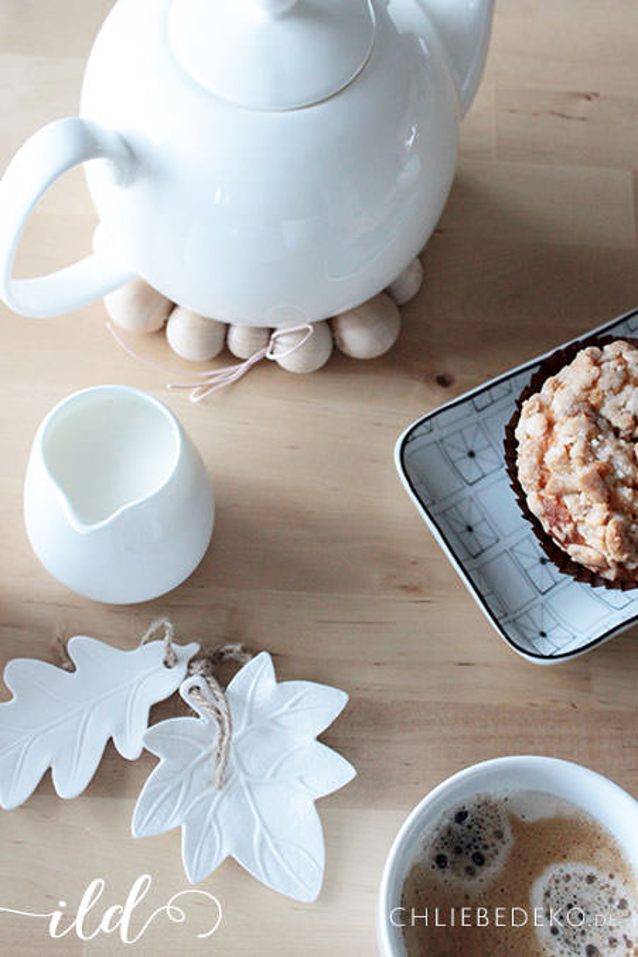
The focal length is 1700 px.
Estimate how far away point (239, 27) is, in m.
0.72
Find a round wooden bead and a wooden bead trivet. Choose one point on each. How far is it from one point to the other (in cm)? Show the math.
Round wooden bead: at (368, 328), depth ≈ 85.6 cm
Wooden bead trivet: at (249, 341), depth ≈ 85.7 cm
Offset in the image plane ≈ 6.0 cm
Depth offset = 85.7 − 85.6 = 0.1 cm
Distance = √(offset in the image plane² + depth offset²) = √(6.0² + 0.1²) = 6.0 cm
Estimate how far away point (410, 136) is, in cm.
75.3
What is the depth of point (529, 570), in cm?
85.6
